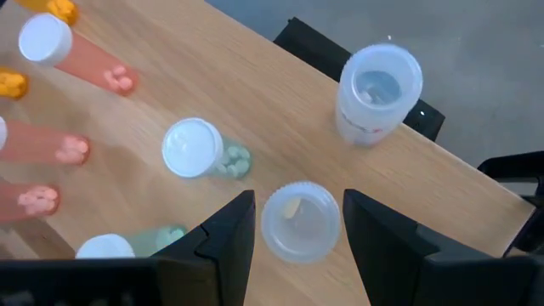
The side offset from the fingertips to the orange bottle at pixel x=40, y=144 works out to 15.4 cm left.
From the end effector fingertips to the pink bottle at pixel x=53, y=47 it is 14.8 cm.
Measured along the approach axis, the fingertips are short of the orange bottle at pixel x=40, y=144 by 6.0 cm.
The lateral move that lines the hand up with the white-capped bottle at pixel x=380, y=86 is 3.1 cm right.
